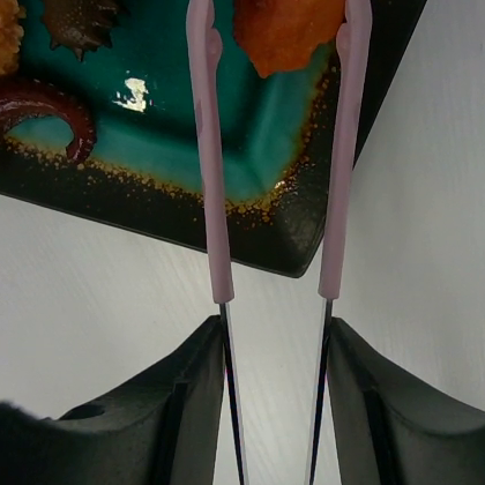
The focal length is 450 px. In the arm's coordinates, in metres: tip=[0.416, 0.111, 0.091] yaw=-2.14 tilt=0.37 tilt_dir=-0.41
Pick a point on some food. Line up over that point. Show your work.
Food: pixel (282, 21)
Going straight down, the gripper lands at: (284, 242)
Offset right in the picture ≈ 0.001 m
Offset up in the picture ≈ 0.088 m
Picture right, in the arm's axes = (cos(yaw), sin(yaw)) = (cos(-2.14), sin(-2.14)) = (-0.539, -0.842)
Picture up, in the arm's axes = (-sin(yaw), cos(yaw)) = (0.842, -0.539)
Move = offset right * picture right + offset up * picture up = 0.001 * (-0.539, -0.842) + 0.088 * (0.842, -0.539) = (0.074, -0.048) m
Goal = tip + move = (0.416, 0.111) + (0.074, -0.048) = (0.490, 0.063) m
Distance to move = sqrt(0.074^2 + (-0.048)^2) = 0.088 m
Lined up before the move (within 0.02 m)? 0.088 >= 0.02, so no
